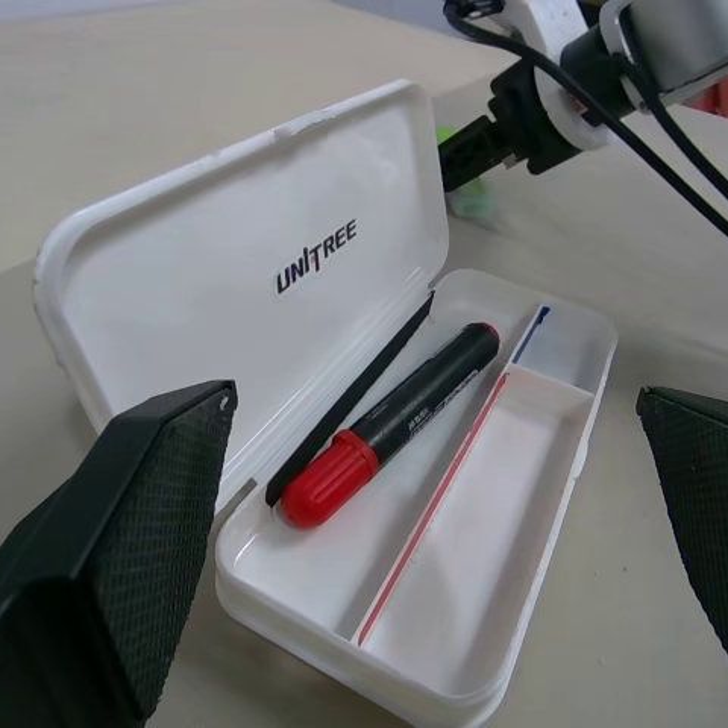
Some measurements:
Question: Estimate depth: the red marker. (in centimetres)
Answer: 16.3 centimeters

Question: Quick check: width of the red marker (centimetres)?
Answer: 1.4 centimeters

